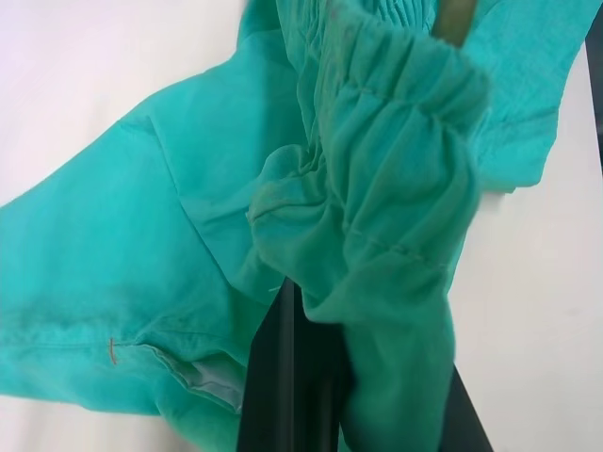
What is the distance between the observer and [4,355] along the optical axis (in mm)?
153

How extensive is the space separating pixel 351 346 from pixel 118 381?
0.130m

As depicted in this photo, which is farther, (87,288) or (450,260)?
(87,288)

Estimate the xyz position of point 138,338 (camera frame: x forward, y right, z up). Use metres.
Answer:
(0.146, -0.064, -0.044)

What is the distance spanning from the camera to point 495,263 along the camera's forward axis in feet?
0.584

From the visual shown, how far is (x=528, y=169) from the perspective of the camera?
0.535ft

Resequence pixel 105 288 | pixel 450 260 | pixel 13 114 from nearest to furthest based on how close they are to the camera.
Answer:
pixel 450 260
pixel 105 288
pixel 13 114

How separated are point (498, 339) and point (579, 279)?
5.1 centimetres

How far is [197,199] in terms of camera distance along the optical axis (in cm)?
16.3

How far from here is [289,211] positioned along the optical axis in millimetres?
73

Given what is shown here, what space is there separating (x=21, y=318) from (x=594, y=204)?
10.80 inches

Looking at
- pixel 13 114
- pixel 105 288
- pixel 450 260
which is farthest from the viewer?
pixel 13 114

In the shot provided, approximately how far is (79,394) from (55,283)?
1.92 inches

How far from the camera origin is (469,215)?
0.063 m

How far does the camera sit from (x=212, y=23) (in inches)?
8.82

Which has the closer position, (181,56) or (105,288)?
(105,288)

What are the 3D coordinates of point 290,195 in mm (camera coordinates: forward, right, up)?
(75, -2, 7)

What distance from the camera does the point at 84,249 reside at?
16.6cm

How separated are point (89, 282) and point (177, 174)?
0.061 metres

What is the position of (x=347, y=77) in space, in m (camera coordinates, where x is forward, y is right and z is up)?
(0.065, 0.008, 0.027)

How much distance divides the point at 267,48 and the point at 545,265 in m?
0.170

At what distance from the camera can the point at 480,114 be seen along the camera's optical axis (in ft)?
0.203

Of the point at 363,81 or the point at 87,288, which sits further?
the point at 87,288
